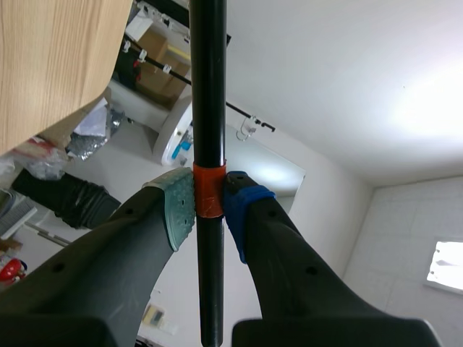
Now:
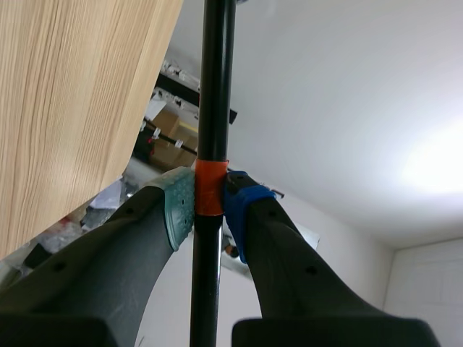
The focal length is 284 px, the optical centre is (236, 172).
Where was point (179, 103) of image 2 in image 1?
[167, 22]
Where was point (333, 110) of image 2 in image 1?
[334, 40]
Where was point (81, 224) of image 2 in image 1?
[66, 150]
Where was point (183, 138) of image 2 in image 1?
[172, 63]
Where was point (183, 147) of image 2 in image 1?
[172, 72]
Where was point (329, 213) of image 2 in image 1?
[317, 150]
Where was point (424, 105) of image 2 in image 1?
[431, 39]
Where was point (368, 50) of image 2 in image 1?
out of view
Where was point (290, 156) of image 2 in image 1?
[283, 89]
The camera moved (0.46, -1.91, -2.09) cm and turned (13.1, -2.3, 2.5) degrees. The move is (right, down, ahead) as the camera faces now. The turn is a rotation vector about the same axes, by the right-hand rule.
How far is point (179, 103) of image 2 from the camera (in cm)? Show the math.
Same point in image 1: (167, 22)
Lens distortion: small
Without the rotation = (167, 22) rotated by (-13.1, 2.3, -2.5) degrees = (180, 101)
Shift in y = 101 − 103 = -2 px, too small to triangulate
Estimated depth ≈ 187.8 cm
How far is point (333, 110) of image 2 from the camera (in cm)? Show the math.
Same point in image 1: (334, 40)
Lens distortion: small
Without the rotation = (334, 40) rotated by (-13.1, 2.3, -2.5) degrees = (335, 107)
Shift in y = 107 − 110 = -3 px, too small to triangulate
Estimated depth ≈ 159.6 cm
